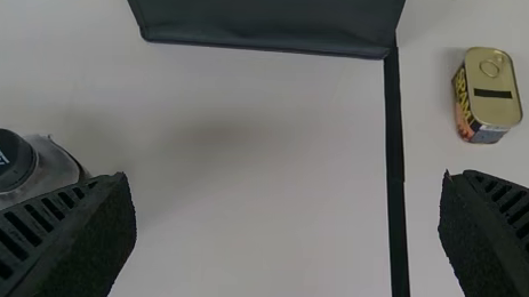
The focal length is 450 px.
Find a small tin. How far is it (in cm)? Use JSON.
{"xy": [485, 82], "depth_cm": 47.9}
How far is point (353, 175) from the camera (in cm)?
47.2
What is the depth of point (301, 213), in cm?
45.1
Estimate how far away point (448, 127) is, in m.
0.506
